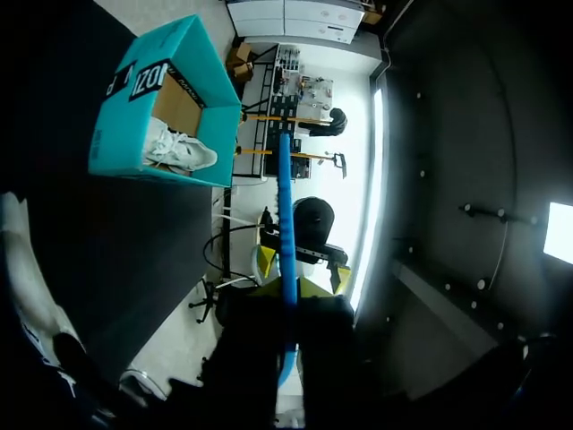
From this vantage point, how far off is the point at <427, 280>? Round it. Answer: 2.0 meters.
Report the depth value at the point at <331, 103>. Round it. Answer: 2.9 meters.
Is the point at <202, 148> in front of the point at <297, 76>, as seen from the camera? Answer: Yes.
Estimate depth: the point at <309, 233>. Round it. Answer: 0.3 meters.
Quick one: depth of the point at <373, 84>? Round it. Answer: 2.8 meters.
